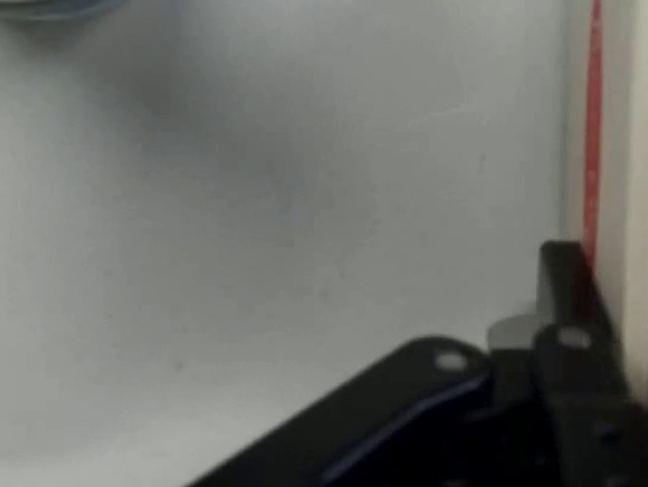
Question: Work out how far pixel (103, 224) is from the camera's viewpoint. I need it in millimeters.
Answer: 190 millimeters

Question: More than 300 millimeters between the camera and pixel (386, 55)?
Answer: no

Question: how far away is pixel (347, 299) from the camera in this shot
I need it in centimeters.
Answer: 18.9 centimeters

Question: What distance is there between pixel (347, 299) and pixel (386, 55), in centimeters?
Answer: 5.2 centimeters

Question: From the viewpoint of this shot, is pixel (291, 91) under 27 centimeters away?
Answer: yes

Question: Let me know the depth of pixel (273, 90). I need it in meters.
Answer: 0.186 meters

